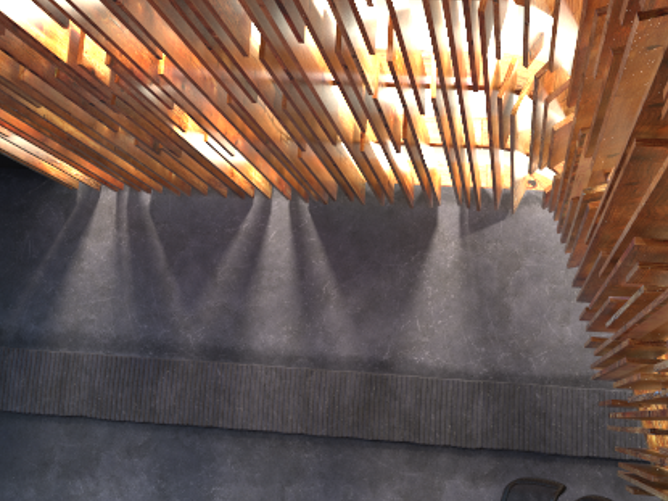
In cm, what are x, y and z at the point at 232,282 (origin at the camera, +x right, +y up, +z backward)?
(-74, -23, -1053)

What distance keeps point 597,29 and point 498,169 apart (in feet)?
14.8

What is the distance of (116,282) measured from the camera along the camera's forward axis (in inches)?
419

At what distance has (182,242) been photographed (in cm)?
1061

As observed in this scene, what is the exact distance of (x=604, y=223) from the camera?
5962mm

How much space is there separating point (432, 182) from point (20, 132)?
264 centimetres

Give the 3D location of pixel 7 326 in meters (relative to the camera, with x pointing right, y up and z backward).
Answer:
(-2.43, -0.55, -10.70)

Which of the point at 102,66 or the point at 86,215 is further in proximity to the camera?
the point at 86,215

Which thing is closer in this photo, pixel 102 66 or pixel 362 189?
pixel 102 66

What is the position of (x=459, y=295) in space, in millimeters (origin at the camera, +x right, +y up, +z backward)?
(890, -303, -10332)

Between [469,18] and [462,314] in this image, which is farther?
[462,314]

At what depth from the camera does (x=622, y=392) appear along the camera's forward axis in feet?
33.2

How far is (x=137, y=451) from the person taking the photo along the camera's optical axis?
10485 mm

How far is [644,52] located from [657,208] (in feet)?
2.16

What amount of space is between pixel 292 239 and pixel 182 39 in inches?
190

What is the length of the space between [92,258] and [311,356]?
1.80m

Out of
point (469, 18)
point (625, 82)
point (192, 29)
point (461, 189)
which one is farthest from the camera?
point (461, 189)

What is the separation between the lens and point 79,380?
416 inches

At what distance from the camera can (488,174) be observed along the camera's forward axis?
10.4 meters

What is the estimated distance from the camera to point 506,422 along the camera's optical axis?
10.2 meters

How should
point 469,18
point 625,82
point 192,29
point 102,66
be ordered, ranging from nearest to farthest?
point 625,82 < point 469,18 < point 192,29 < point 102,66

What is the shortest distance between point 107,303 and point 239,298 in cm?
99

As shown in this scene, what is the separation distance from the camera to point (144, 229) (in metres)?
10.7
